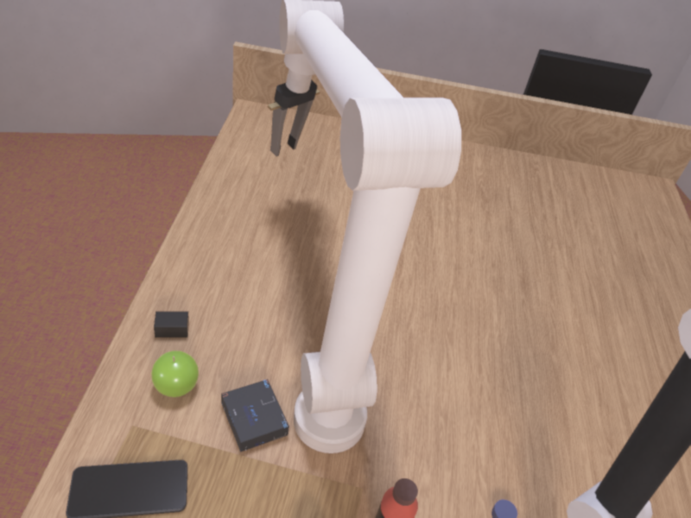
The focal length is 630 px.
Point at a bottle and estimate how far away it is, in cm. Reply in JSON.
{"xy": [399, 501], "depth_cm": 77.9}
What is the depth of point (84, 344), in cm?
212.6
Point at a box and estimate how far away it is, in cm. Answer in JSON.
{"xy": [254, 414], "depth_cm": 94.2}
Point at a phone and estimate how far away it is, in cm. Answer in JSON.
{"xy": [128, 489], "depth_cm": 85.6}
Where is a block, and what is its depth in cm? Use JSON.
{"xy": [171, 325], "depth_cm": 103.8}
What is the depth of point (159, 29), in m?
2.681
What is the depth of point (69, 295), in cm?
226.5
